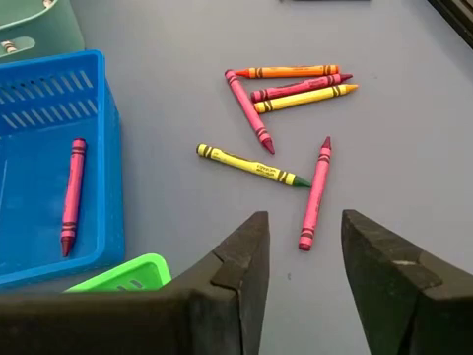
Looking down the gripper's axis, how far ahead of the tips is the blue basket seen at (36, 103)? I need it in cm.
14.9 centimetres
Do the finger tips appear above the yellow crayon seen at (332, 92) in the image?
No
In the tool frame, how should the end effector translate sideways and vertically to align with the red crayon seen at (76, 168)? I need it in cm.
Left: 15.7 centimetres and down: 2.1 centimetres
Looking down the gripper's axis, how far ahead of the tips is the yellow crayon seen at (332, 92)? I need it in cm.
18.3 centimetres
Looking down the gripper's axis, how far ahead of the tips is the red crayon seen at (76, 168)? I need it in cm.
12.6 centimetres
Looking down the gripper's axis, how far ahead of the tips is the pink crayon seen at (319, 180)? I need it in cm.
12.3 centimetres
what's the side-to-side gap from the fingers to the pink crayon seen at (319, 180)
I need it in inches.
Right: 0.9 inches
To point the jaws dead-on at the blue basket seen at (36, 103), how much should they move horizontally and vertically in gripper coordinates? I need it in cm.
Left: 19.1 centimetres and up: 2.4 centimetres
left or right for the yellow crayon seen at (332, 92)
Right
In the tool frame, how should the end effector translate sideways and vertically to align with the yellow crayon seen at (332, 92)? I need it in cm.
Right: 3.9 centimetres and up: 2.8 centimetres
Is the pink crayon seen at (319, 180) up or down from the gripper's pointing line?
Down
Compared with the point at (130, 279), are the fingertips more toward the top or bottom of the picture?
Top
